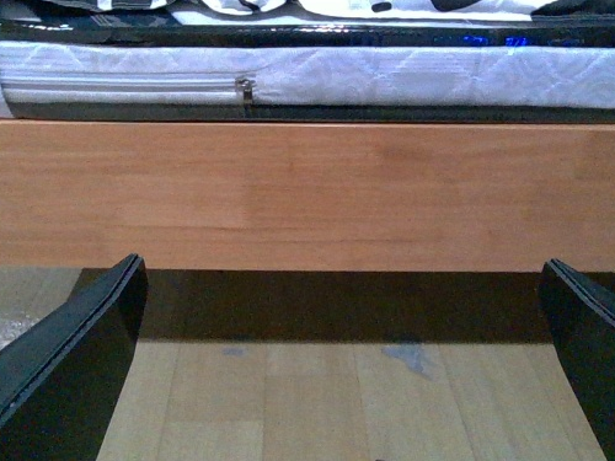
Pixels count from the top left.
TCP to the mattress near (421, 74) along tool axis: 28.0 cm.
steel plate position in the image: Not in view.
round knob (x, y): No round knob visible.
